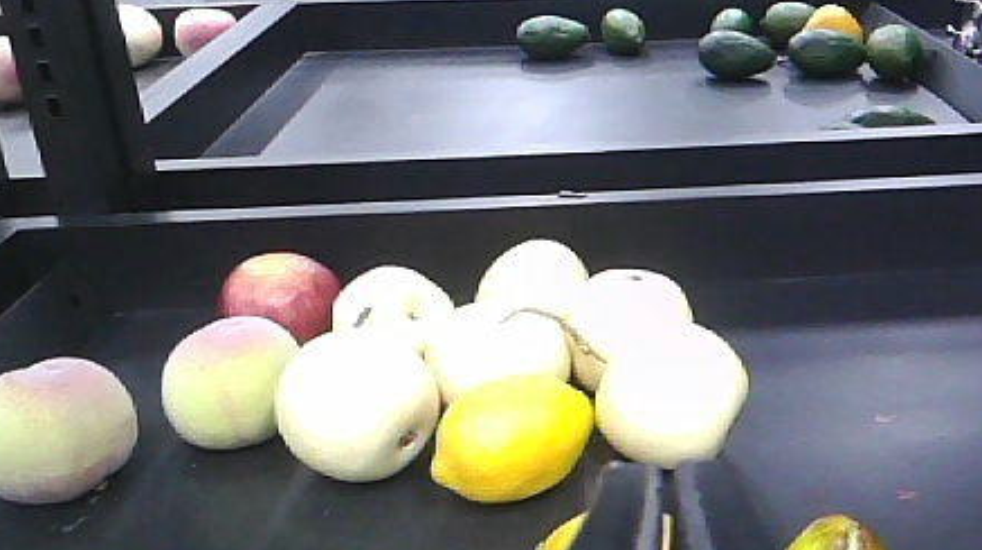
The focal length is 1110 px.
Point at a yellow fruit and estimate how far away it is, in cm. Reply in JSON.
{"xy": [511, 438], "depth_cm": 57.4}
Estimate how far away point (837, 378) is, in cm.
71.5
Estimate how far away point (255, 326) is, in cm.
66.2
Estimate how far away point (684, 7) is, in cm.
158.8
